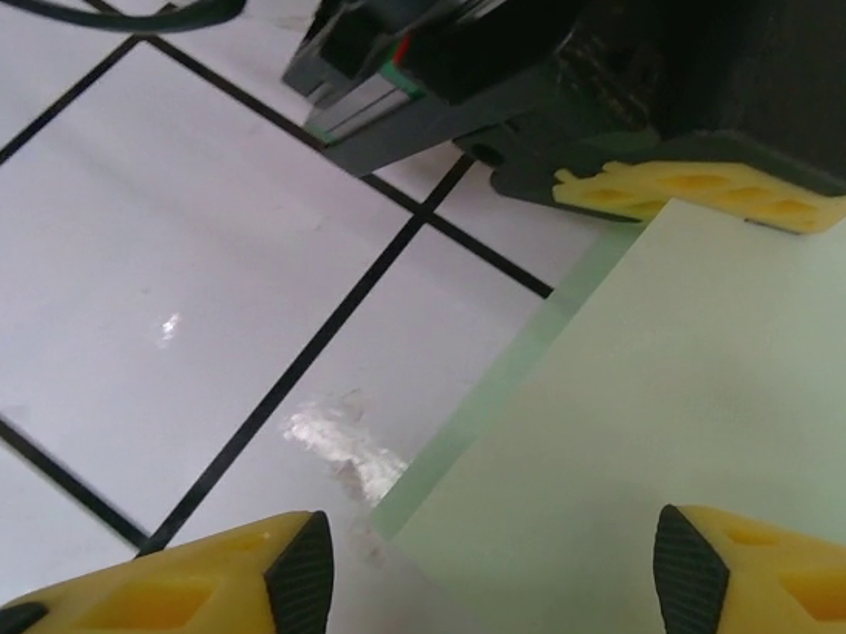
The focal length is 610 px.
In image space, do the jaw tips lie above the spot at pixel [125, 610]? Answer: Yes.
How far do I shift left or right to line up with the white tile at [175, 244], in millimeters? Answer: Around 80 mm left.
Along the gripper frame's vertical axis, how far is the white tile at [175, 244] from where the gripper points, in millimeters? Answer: Move 20 mm up.
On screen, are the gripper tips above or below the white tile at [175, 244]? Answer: The gripper tips appear below the white tile at [175, 244] in the picture.
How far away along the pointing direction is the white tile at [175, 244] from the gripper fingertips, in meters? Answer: Around 0.078 m forward.
